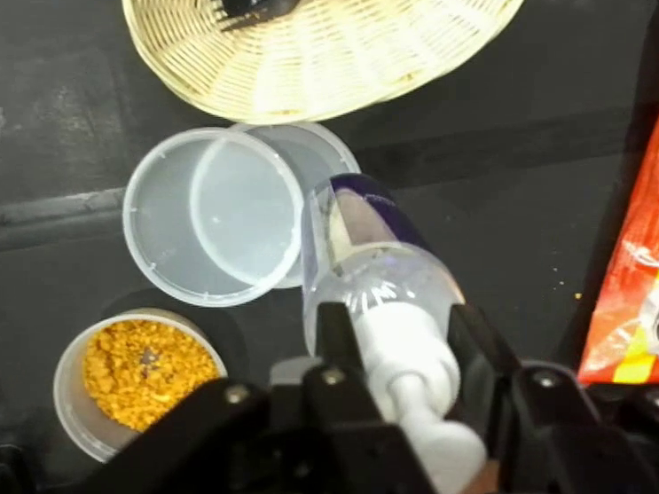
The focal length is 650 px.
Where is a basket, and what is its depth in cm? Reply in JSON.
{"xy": [389, 26], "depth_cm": 39.3}
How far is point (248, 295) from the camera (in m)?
0.434
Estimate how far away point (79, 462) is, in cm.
49.3
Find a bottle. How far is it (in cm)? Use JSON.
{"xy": [370, 265], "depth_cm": 18.5}
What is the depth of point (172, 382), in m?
0.460
